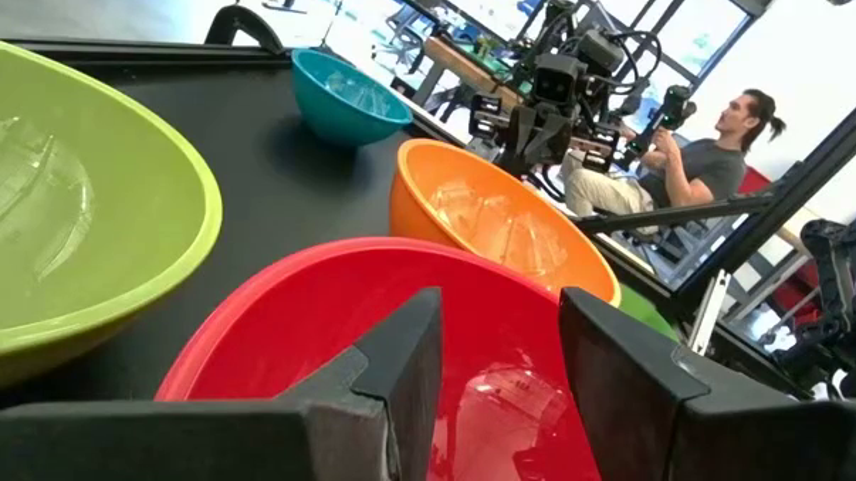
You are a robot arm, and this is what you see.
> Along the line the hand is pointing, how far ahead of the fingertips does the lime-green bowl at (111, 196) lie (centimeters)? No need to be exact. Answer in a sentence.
Along the gripper's pointing direction, the lime-green bowl at (111, 196) lies ahead of the fingertips by 15 centimeters.
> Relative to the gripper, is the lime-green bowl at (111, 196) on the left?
Yes.
